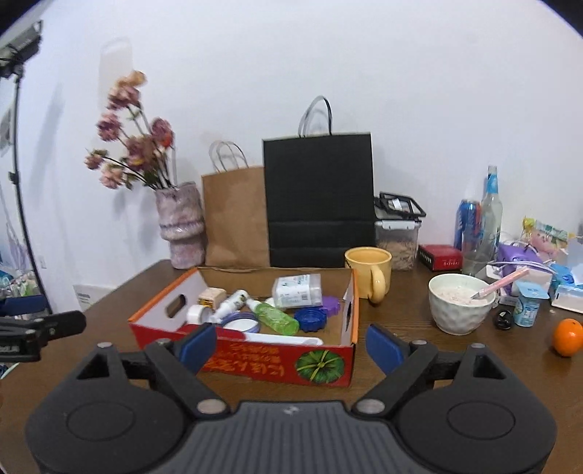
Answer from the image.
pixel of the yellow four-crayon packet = not in this picture
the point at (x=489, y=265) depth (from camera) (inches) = 18.2
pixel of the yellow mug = (x=369, y=272)
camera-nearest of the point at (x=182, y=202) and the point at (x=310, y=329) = point at (x=310, y=329)
